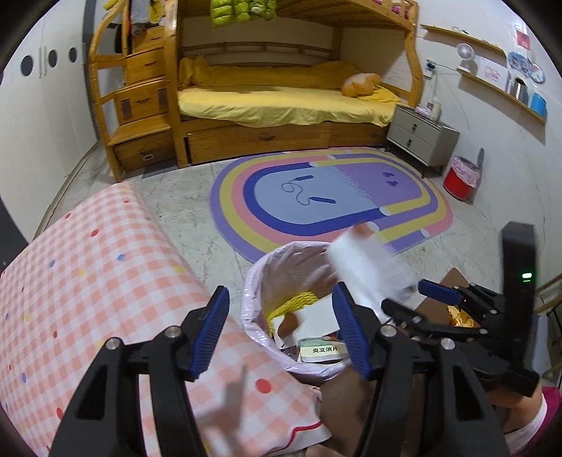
What's the z-distance of the small carton at (321,352) from the camera?
1) 20.5 centimetres 2) 13.6 centimetres 3) 30.8 centimetres
3
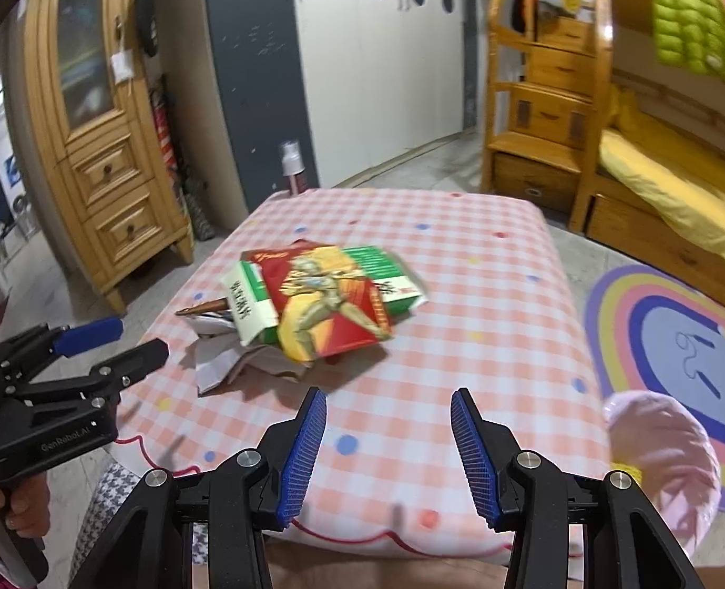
What's the z-distance of the red-and-yellow printed snack wrapper at (330,302) from the camera?
1) 49.5 centimetres 2) 33.6 centimetres 3) 15.4 centimetres 4) 22.7 centimetres
4
